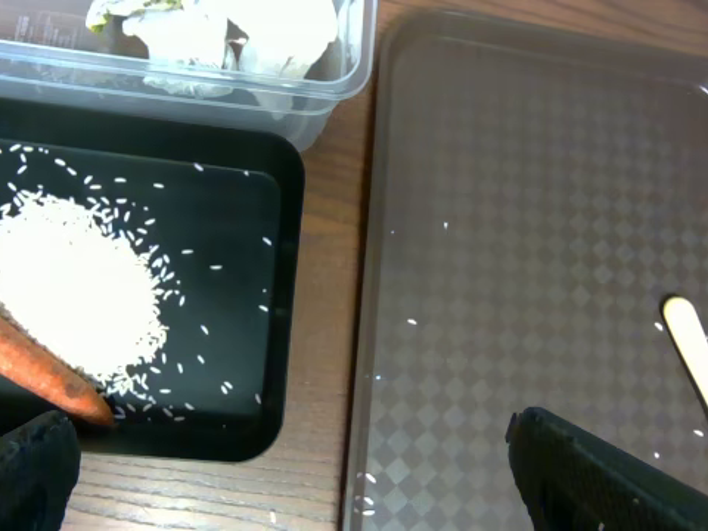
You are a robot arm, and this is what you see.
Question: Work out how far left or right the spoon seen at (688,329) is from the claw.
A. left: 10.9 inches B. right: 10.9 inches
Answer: B. right: 10.9 inches

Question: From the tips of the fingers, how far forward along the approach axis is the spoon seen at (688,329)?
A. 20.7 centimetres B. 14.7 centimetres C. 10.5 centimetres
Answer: A. 20.7 centimetres

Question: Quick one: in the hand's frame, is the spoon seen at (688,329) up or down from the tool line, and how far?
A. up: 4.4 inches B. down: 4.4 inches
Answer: B. down: 4.4 inches

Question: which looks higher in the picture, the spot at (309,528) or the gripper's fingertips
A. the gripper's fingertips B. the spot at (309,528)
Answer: A. the gripper's fingertips

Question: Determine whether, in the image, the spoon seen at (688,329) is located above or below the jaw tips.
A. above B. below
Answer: A. above

